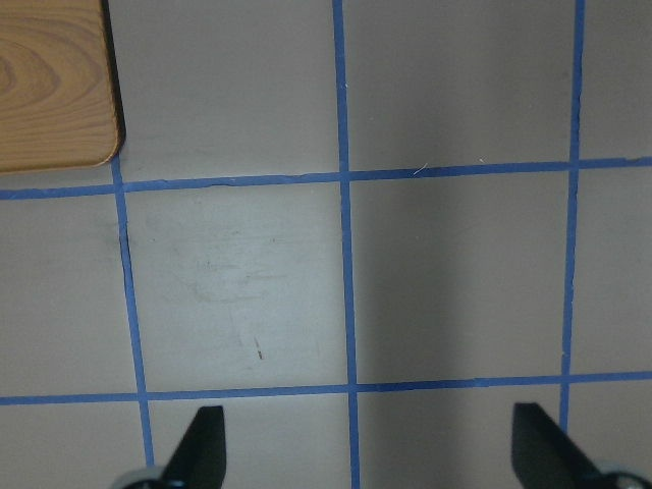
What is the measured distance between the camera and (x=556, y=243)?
19.93 inches

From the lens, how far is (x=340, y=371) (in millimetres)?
531

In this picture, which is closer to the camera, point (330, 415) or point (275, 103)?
point (275, 103)

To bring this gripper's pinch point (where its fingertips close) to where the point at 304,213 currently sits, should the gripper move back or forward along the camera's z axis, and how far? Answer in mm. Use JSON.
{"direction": "forward", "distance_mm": 343}

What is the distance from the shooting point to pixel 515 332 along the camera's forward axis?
20.57 inches

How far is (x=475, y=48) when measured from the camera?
0.475 meters

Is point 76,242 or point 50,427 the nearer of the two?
point 76,242

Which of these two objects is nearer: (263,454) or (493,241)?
(493,241)

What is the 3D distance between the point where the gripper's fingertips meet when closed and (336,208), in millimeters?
355

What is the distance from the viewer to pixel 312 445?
0.546 metres

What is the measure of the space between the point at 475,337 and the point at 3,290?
0.525 meters

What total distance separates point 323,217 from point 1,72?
36.2 centimetres

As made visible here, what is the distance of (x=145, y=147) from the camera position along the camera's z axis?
494mm

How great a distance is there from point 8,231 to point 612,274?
0.657 meters

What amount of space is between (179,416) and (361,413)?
0.208m

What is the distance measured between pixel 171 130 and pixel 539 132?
1.253 feet

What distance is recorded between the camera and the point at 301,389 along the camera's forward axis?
1.756 feet

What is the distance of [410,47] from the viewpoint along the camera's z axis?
47.6cm

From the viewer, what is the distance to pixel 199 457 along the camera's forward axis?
0.387 feet

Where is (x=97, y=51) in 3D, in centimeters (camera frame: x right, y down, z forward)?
(-23.6, -19.5, 47.6)

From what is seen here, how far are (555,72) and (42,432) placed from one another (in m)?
0.692

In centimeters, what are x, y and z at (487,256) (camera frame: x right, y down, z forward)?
(16.9, 1.4, 50.9)

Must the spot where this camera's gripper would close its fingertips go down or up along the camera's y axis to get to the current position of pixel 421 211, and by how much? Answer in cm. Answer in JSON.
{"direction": "up", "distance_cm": 9.3}

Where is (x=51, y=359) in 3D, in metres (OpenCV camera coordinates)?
(-0.316, 0.131, 0.532)

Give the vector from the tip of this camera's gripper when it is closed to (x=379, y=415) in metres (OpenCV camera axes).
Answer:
(0.044, 0.138, 0.379)
